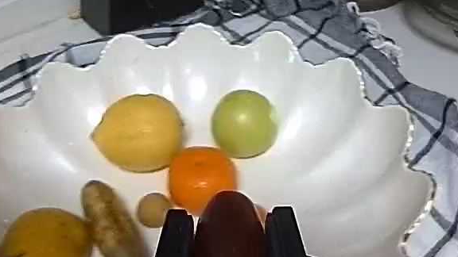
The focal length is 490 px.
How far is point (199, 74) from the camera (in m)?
0.385
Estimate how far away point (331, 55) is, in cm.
46.7
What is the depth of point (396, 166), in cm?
28.4
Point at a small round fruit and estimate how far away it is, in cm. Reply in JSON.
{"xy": [244, 130], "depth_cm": 33.8}
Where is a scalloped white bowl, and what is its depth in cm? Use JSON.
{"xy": [337, 159], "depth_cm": 33.1}
